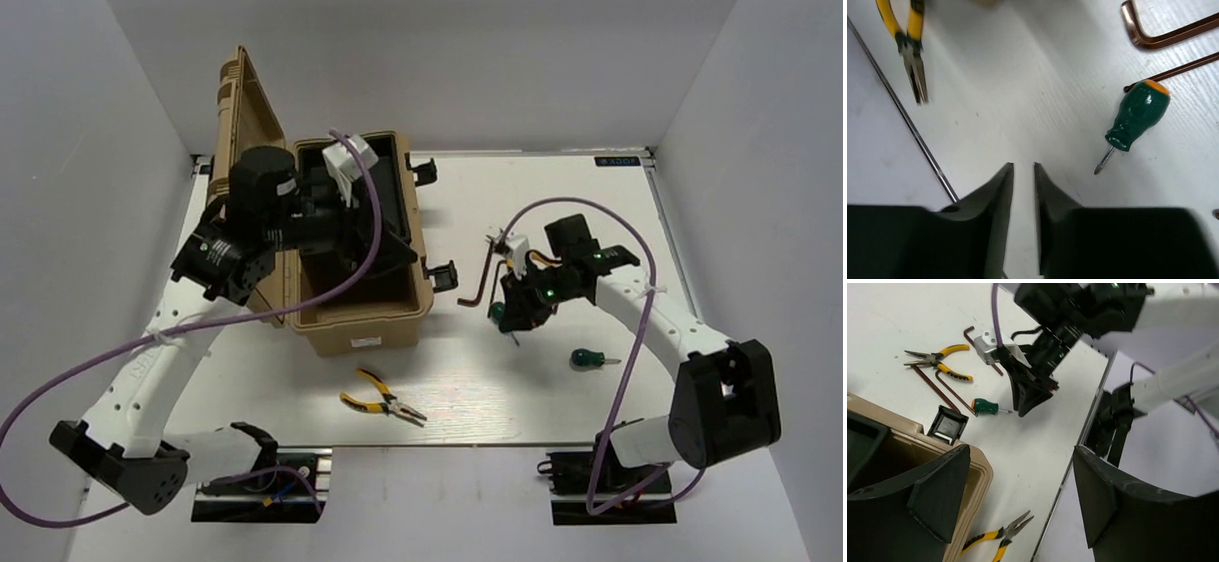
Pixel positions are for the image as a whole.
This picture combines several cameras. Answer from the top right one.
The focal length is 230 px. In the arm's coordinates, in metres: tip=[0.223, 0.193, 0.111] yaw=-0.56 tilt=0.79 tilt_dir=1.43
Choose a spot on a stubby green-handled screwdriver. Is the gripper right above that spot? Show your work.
Stubby green-handled screwdriver: at (1137, 120)
Going straight down, the gripper lands at: (1063, 143)
Error right in the picture: about 0.069 m
Error up in the picture: about 0.029 m
Picture right, in the arm's axes = (cos(yaw), sin(yaw)) = (cos(-0.56), sin(-0.56)) = (0.847, -0.531)
Picture up, in the arm's axes = (-sin(yaw), cos(yaw)) = (0.531, 0.847)
Move = error right * picture right + error up * picture up = 0.069 * (0.847, -0.531) + 0.029 * (0.531, 0.847) = (0.074, -0.012) m
New position = tip + move = (0.223, 0.193) + (0.074, -0.012) = (0.297, 0.181) m
Length of the move = sqrt(0.074^2 + (-0.012)^2) = 0.075 m
Lined up (within 0.02 m)? 0.075 >= 0.02, so no
